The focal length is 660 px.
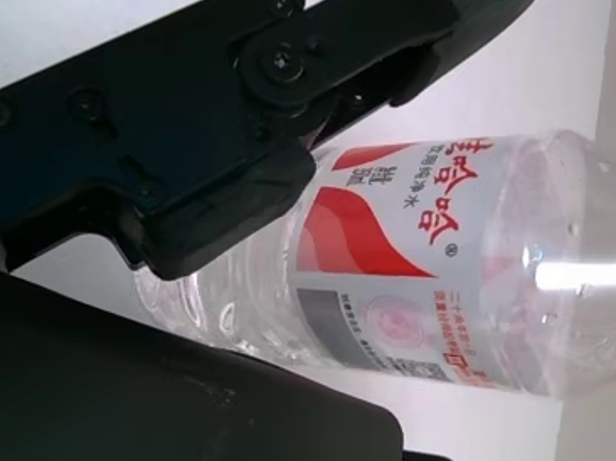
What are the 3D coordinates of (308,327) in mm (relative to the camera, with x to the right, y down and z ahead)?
(0, 22, 151)

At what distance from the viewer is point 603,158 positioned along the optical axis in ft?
0.428

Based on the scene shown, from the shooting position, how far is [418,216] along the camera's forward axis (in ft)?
0.428

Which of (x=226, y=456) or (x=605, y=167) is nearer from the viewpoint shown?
(x=226, y=456)

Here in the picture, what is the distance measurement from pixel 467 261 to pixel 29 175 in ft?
0.265

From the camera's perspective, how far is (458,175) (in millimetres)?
131

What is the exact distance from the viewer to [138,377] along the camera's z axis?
63mm

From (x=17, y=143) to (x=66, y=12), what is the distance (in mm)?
121

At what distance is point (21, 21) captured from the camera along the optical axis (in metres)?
0.166

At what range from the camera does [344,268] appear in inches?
5.44

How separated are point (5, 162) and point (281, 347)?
0.103m

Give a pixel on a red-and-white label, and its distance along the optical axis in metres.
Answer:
(399, 263), 0.131 metres

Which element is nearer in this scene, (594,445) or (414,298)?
(414,298)

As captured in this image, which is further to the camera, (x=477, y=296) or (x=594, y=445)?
(x=594, y=445)

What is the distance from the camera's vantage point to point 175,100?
0.075m

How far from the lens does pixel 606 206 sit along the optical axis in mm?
121

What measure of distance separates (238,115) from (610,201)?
0.079 m

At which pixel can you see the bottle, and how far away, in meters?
(514, 281), 0.121 meters

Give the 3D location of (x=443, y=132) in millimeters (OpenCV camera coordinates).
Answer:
(71, -51, 343)
